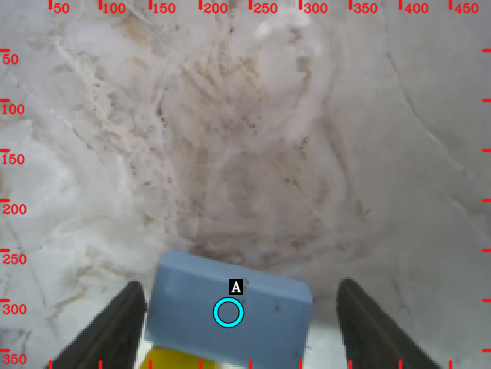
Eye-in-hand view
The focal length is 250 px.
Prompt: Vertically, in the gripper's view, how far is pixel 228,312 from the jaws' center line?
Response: Down: 0.4 inches

